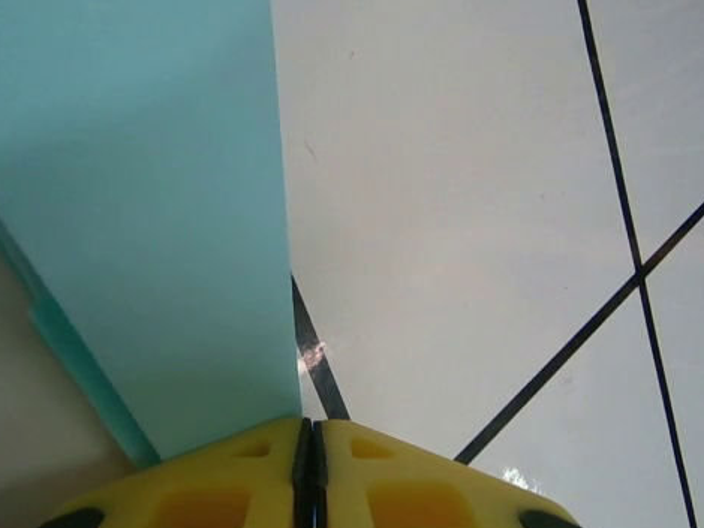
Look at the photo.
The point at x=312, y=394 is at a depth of 9.8 centimetres.
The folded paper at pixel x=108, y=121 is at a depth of 6.9 centimetres.
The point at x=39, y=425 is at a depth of 7.2 centimetres.
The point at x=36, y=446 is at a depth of 7.2 centimetres.
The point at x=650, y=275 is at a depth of 16.9 centimetres.
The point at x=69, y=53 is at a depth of 6.6 centimetres.
